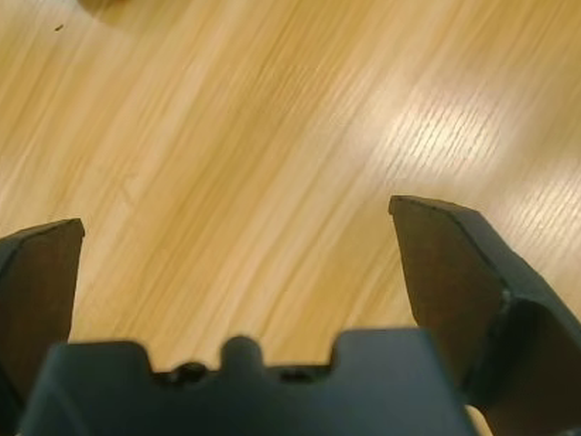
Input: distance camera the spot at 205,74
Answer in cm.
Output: 28.6 cm.
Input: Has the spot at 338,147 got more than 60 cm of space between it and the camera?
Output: Nope.
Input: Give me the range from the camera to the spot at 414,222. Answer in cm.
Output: 11.5 cm.
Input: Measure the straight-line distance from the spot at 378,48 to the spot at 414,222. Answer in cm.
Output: 20.0 cm.
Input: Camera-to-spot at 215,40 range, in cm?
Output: 28.8 cm.
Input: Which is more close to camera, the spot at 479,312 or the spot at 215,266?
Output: The spot at 479,312.
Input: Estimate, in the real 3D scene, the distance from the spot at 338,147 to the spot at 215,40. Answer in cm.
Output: 11.1 cm.
